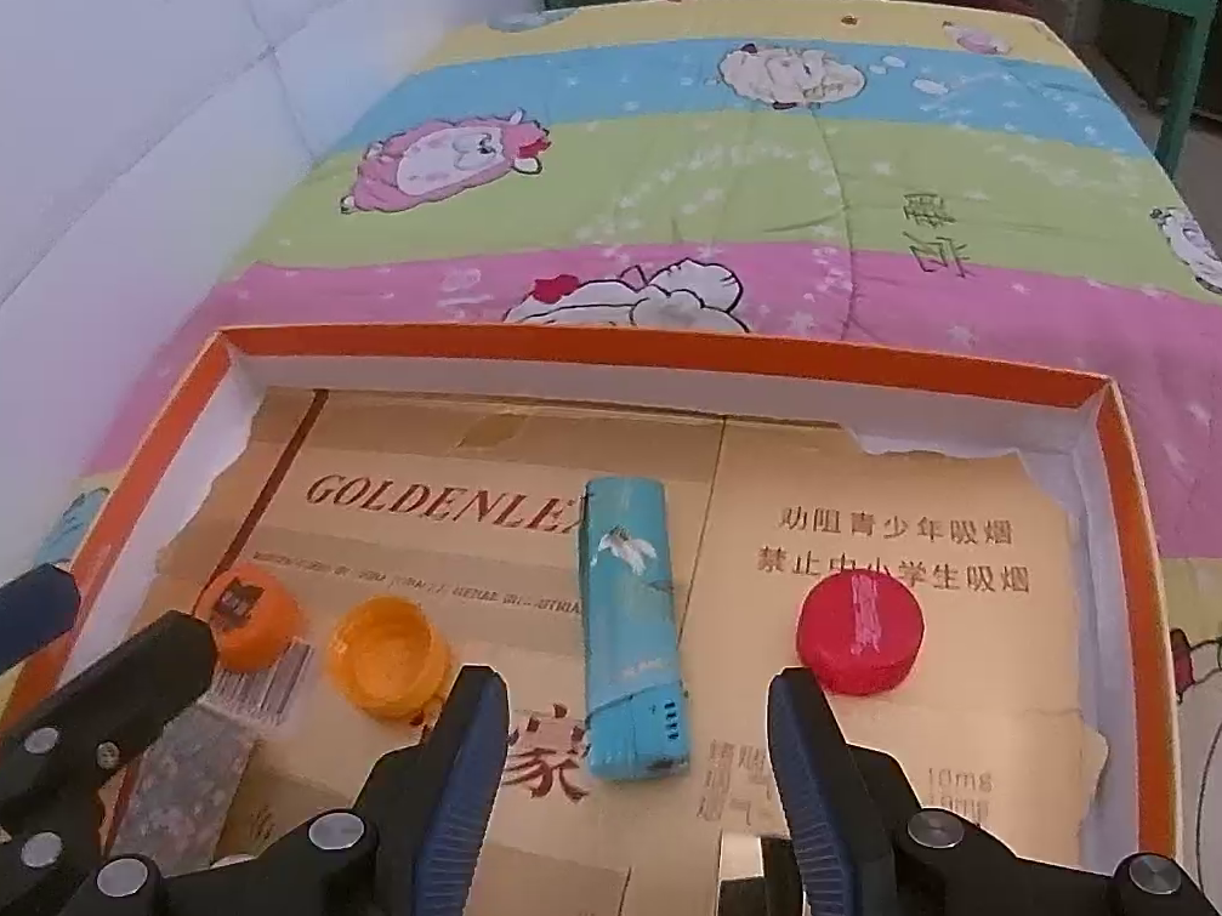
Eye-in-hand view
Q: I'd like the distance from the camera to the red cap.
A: 16.4 cm from the camera.
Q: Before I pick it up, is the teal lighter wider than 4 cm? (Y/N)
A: N
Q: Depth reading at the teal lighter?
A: 16.3 cm.
